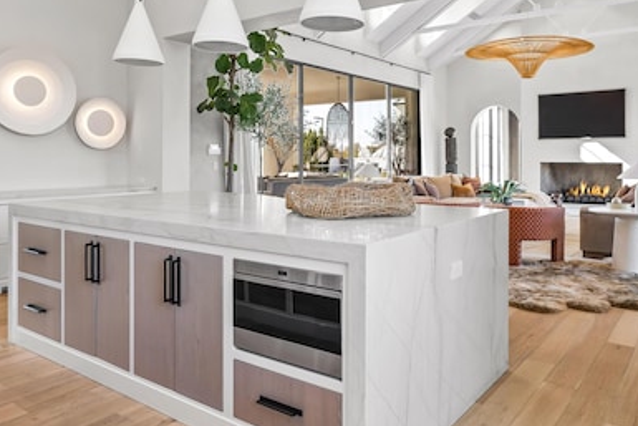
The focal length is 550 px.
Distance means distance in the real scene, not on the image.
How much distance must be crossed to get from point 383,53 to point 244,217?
736 cm

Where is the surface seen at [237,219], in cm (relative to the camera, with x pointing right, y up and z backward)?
(-33, -2, -233)

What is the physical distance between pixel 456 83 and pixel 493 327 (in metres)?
9.45

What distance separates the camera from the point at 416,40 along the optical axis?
10047mm

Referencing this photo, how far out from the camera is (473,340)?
2.34 meters

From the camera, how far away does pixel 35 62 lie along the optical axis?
4.84m

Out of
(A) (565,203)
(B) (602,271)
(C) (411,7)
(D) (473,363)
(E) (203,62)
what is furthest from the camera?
(A) (565,203)

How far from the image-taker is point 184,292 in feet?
7.46

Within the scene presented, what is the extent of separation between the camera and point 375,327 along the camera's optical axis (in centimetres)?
172

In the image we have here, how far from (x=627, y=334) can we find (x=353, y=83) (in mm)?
6384

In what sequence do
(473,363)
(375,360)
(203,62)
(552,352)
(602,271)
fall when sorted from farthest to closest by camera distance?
(203,62) → (602,271) → (552,352) → (473,363) → (375,360)

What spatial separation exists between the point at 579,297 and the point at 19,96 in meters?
4.79

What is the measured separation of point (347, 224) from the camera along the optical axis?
2.11 m

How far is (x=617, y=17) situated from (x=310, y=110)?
19.8 feet

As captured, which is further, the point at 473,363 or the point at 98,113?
the point at 98,113

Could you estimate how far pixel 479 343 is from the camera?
7.91 ft

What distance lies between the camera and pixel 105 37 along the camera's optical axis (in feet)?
17.6

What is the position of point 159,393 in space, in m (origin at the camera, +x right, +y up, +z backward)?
(-0.66, -0.75, -2.45)

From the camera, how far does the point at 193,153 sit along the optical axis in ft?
18.8

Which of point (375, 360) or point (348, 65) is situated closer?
point (375, 360)

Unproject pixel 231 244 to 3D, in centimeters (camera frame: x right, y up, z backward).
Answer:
(-31, -11, -206)

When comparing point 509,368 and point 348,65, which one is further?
point 348,65

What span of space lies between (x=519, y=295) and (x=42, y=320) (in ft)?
10.3
